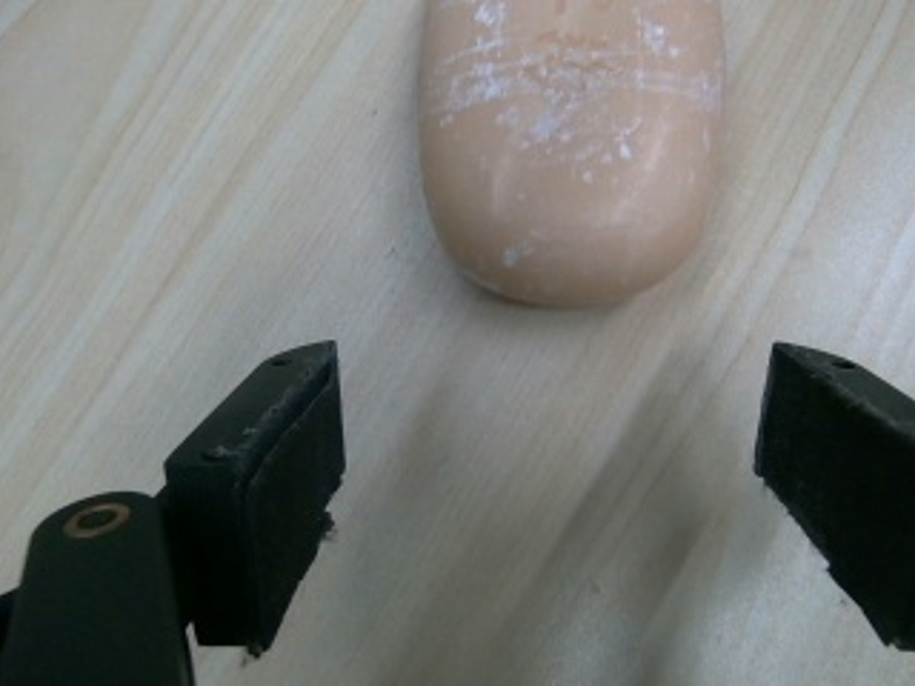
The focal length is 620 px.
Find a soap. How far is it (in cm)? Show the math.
Position in the image: (570, 152)
Opposite edges: (421, 154), (716, 154)
Size in the image = 716 − 421 = 295 px
Real size ≈ 5.3 cm
Depth = focal length × real size / size in the image = 620 × 5.3 / 295 = 11.1 cm
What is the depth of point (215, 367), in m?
0.132
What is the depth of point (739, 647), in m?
0.117
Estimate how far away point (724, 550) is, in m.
0.119
